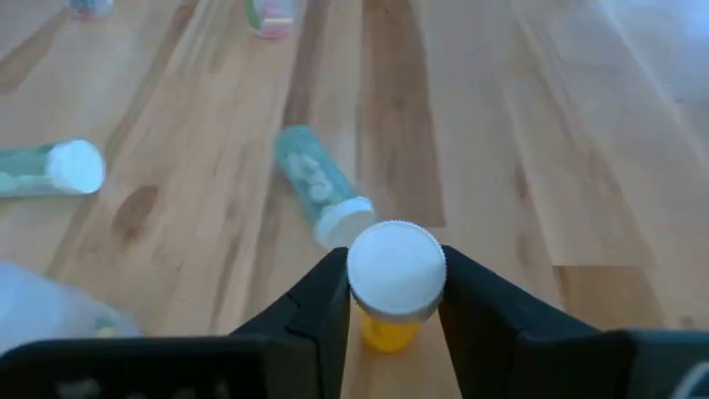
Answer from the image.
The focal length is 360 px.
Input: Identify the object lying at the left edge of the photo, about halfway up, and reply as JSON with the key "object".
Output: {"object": "green translucent bottle with a white cap"}
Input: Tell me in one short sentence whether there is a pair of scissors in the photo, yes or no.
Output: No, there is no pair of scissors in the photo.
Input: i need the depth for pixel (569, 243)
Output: about 162 millimeters
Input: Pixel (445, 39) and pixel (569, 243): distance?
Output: about 160 millimeters
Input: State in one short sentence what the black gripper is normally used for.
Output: It is normally used for grasping and holding objects.
